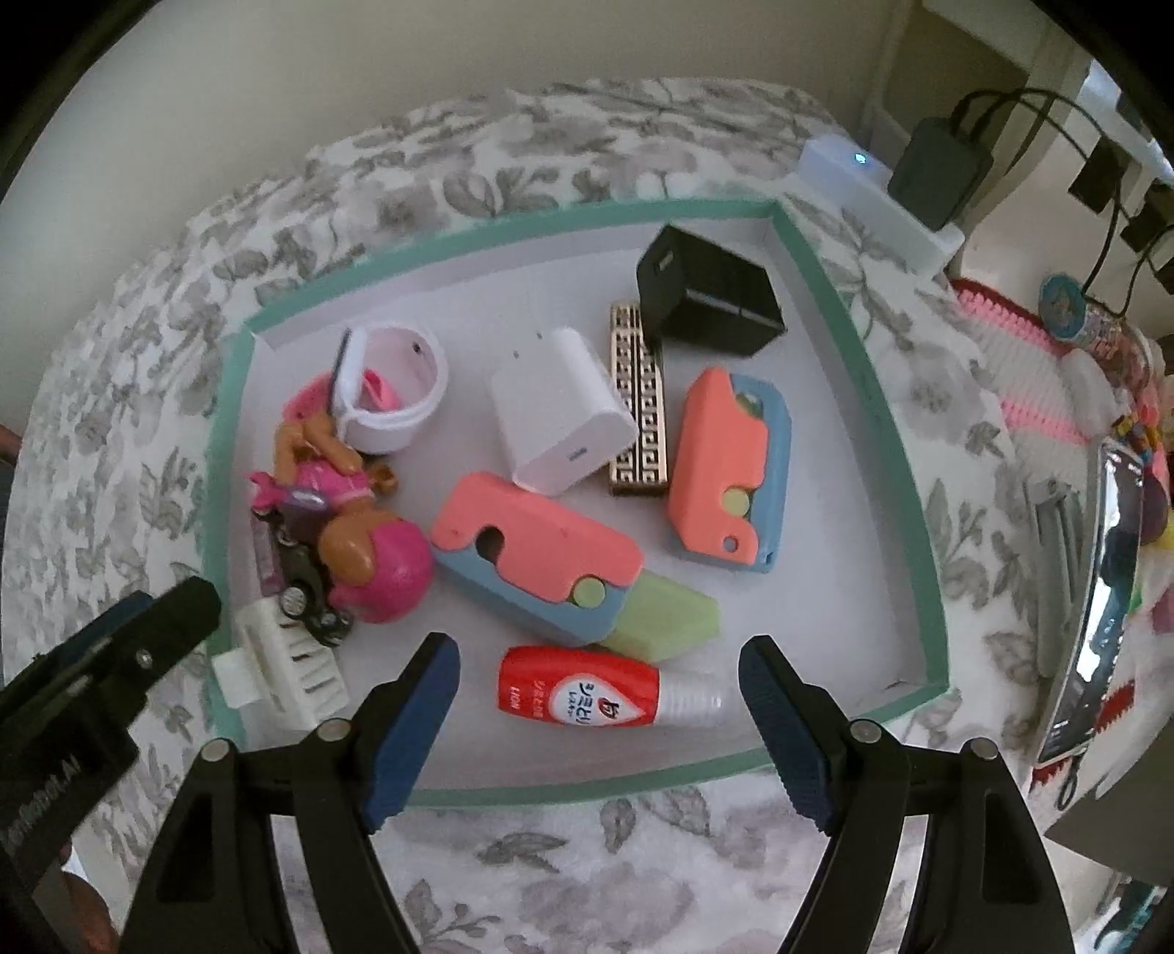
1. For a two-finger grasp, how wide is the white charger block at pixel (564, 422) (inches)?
1.6 in.
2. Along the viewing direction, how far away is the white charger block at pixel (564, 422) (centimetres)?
13.7 cm.
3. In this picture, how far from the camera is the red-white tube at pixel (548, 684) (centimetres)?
13.4 cm.
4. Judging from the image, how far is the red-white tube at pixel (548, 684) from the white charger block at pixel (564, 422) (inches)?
3.2 in.
